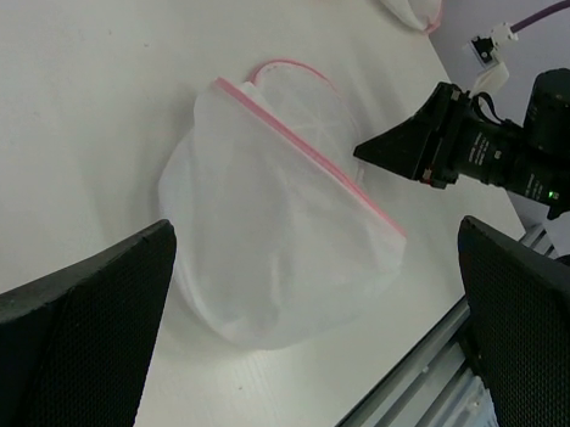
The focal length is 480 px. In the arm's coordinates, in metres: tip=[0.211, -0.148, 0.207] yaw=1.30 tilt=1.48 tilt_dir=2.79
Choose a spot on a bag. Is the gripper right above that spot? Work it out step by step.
Bag: at (288, 249)
Spot straight below the gripper: (87, 342)
Gap right in the picture ≈ 0.087 m
Gap up in the picture ≈ 0.058 m
Picture right, in the arm's axes = (cos(yaw), sin(yaw)) = (cos(1.30), sin(1.30)) = (0.267, 0.964)
Picture up, in the arm's axes = (-sin(yaw), cos(yaw)) = (-0.964, 0.267)
Move = gap right × picture right + gap up × picture up = 0.087 × (0.267, 0.964) + 0.058 × (-0.964, 0.267) = (-0.033, 0.099) m
Goal = tip + move = (0.211, -0.148) + (-0.033, 0.099) = (0.178, -0.049) m
Distance to move = √((-0.033)² + 0.099²) = 0.104 m
Lined up (within 0.02 m)? 0.104 ≥ 0.02, so no
